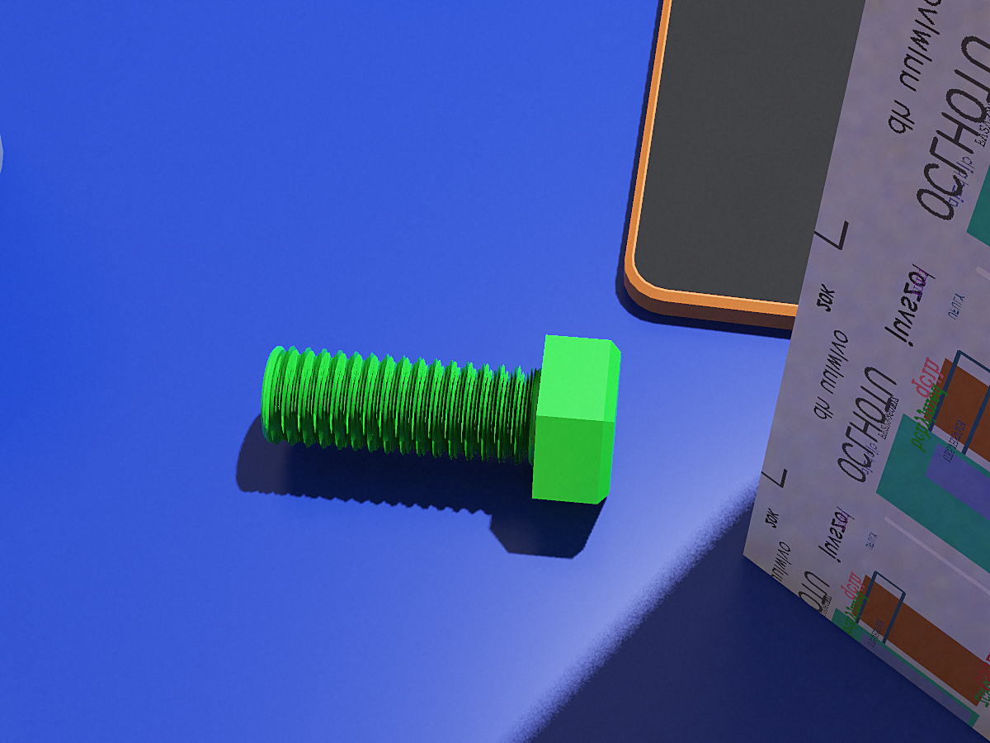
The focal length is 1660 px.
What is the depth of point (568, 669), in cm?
31.2
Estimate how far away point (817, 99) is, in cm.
37.6
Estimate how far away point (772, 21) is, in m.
0.39
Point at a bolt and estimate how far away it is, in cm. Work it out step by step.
Pixel: (459, 409)
Endpoints: (261, 391), (616, 423)
Apparent size = √((616 - 261)² + (423 - 391)²) = 356 px
True size ≈ 6.9 cm
Distance = focal length × true size / apparent size = 1660 × 6.9 / 356 = 32.2 cm
